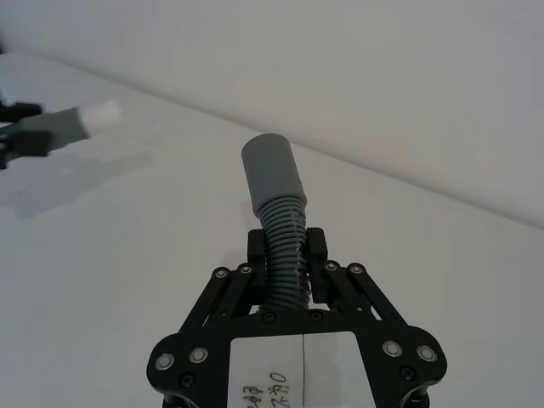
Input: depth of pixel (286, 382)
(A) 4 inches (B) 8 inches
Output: (A) 4 inches
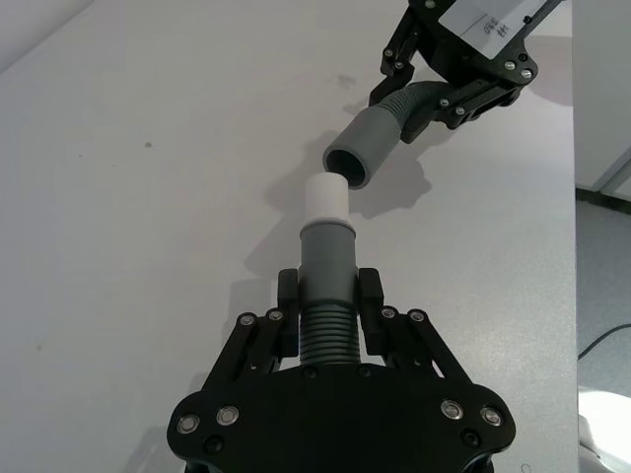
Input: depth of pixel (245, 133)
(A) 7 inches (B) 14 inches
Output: (B) 14 inches
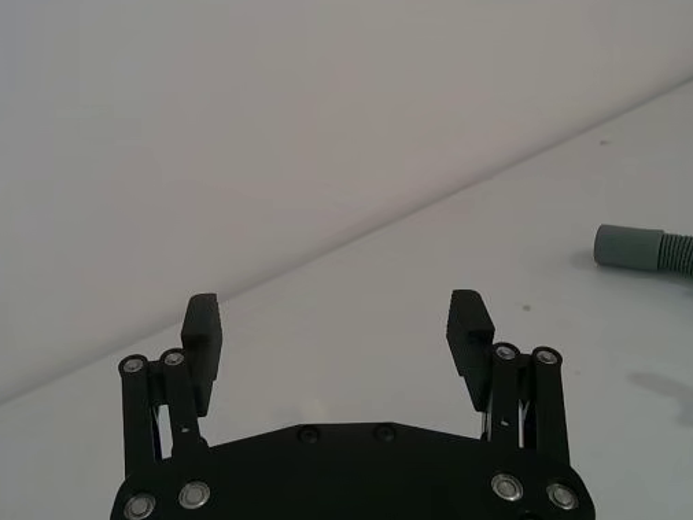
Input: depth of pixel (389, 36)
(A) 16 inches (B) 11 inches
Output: (A) 16 inches
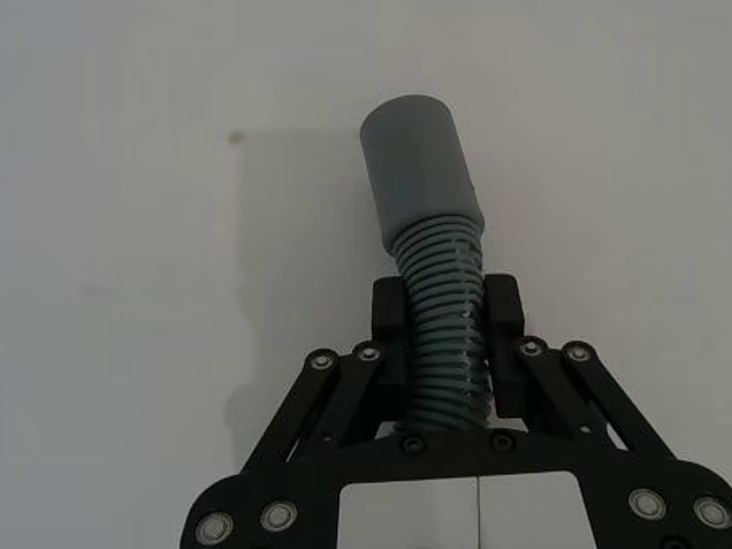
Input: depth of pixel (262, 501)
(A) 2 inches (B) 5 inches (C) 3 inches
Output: (B) 5 inches
